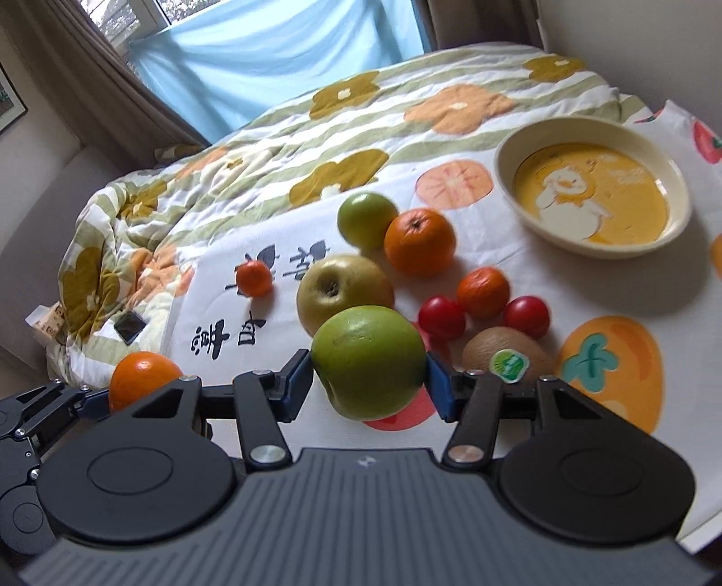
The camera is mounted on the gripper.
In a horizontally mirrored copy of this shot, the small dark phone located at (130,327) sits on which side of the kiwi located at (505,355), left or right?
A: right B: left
A
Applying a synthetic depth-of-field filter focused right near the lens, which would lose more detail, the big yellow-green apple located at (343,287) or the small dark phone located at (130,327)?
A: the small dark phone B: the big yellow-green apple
A
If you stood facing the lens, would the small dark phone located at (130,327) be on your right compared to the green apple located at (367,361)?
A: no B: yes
B
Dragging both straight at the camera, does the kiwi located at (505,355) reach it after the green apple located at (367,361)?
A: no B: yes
B
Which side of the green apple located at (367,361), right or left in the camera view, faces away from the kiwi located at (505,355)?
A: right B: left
B
